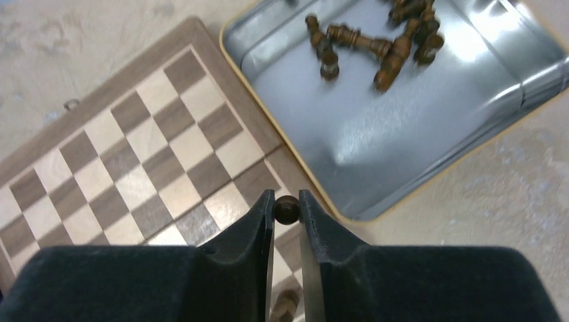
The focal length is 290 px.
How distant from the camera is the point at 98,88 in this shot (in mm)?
264

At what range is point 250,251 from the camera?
0.072 metres

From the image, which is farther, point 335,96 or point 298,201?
point 335,96

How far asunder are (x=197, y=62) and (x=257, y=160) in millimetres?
101

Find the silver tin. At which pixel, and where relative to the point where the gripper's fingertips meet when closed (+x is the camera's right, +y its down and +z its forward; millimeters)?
(403, 141), offset (97, -36, 95)

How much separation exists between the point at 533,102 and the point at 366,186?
0.138 meters

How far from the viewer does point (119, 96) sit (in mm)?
260

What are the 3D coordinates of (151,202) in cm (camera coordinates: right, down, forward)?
(-11.9, 3.1, 24.8)

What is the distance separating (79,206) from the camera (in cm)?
25.8

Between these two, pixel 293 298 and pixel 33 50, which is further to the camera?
pixel 33 50

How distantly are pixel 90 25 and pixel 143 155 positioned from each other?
0.164 m

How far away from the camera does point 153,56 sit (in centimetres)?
25.8

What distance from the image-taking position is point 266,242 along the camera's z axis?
0.092 meters

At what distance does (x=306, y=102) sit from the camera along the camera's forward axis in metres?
0.258

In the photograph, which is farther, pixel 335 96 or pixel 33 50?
pixel 33 50

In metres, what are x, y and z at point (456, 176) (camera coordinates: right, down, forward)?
(0.138, 0.008, 0.240)

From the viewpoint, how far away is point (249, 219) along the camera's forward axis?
0.331 ft

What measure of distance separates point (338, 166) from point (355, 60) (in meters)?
0.095
